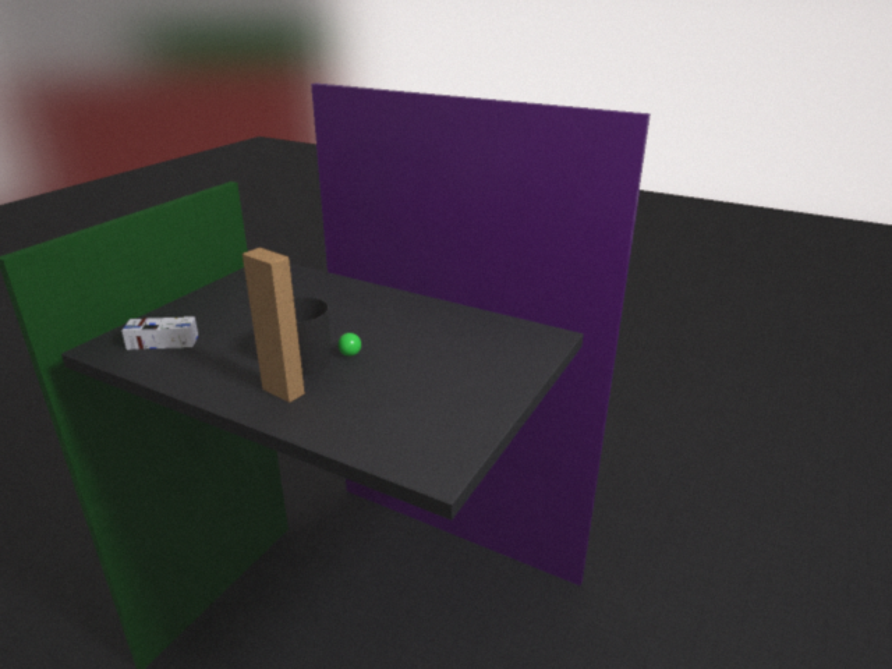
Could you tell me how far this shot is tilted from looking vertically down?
62 degrees
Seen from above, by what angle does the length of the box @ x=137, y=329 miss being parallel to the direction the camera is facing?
85 degrees
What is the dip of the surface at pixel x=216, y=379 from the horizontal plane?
0 degrees
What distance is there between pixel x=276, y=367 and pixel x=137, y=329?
32.0 cm
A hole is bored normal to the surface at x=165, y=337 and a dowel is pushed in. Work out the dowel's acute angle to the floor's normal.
90 degrees
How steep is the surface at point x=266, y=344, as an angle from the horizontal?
90 degrees
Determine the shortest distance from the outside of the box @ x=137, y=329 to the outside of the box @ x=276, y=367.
20.8 cm
